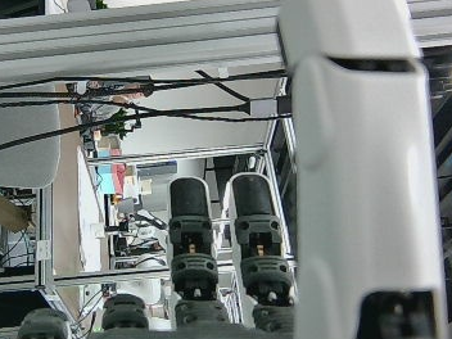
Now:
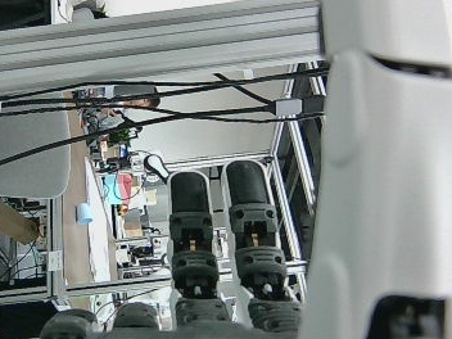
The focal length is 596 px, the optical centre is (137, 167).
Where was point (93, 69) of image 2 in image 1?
[65, 64]
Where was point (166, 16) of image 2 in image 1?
[143, 10]
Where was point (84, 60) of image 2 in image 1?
[57, 55]
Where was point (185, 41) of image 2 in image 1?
[161, 37]
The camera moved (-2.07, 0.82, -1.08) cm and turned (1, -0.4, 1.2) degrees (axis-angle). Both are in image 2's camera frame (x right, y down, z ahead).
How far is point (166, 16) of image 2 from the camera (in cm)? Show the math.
In image 1: (143, 10)
Lens distortion: small
Without the rotation = (143, 10) rotated by (-1, 0.4, -1.2) degrees = (144, 21)
Shift in x = 144 − 166 = -22 px
Pixels from centre = 144 − 137 = 7 px
Depth = (focal length × move right − pixels from centre × move ahead) ÷ shift = (596 × (-2.07) − 7 × (-1.08)) ÷ (-22) = (-1233.72 − (-7.56)) ÷ (-22) = -1226.16 ÷ (-22) = 55.7 cm
